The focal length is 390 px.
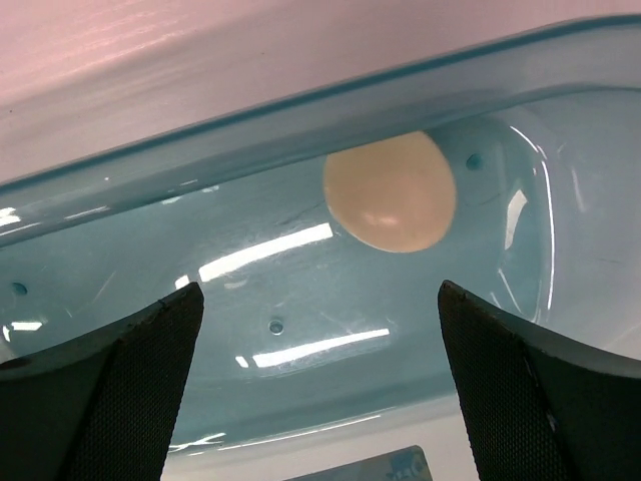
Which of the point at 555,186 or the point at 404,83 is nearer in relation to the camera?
the point at 404,83

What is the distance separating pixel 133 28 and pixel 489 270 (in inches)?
7.83

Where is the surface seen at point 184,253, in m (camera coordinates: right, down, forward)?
(-0.068, 0.007, 0.195)

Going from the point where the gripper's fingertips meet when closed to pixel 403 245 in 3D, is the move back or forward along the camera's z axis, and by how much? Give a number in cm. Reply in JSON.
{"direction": "forward", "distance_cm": 4.1}

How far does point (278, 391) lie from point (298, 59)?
19.0 cm

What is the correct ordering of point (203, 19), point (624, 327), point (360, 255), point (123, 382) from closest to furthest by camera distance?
point (123, 382), point (203, 19), point (360, 255), point (624, 327)

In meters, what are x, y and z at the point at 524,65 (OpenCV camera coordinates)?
(0.086, -0.072, 0.163)

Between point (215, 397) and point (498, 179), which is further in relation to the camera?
point (215, 397)

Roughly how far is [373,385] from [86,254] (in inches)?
7.09

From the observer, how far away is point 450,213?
0.613 ft

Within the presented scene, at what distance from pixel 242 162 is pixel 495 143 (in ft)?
0.38

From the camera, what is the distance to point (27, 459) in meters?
0.07

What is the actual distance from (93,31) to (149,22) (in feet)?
0.07

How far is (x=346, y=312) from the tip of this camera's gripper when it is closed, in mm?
75

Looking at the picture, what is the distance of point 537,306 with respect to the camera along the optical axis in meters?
0.23

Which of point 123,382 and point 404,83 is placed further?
point 404,83

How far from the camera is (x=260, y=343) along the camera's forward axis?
0.740 feet

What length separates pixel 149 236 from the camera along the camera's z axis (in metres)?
0.19

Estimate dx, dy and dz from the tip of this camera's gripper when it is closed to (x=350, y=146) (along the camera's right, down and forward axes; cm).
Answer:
(1.5, -5.8, 2.5)

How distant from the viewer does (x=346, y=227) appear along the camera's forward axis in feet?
0.62

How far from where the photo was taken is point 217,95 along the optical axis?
0.529ft

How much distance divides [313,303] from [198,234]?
2.78 inches

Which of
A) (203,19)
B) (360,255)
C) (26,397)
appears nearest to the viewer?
(26,397)

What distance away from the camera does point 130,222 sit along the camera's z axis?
0.609 ft

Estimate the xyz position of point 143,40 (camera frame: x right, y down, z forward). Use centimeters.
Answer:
(-6.8, -7.6, 15.0)

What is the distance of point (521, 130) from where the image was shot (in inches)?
6.94

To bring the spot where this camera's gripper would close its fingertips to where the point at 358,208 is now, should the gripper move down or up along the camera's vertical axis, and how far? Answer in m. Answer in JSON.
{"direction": "up", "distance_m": 0.032}
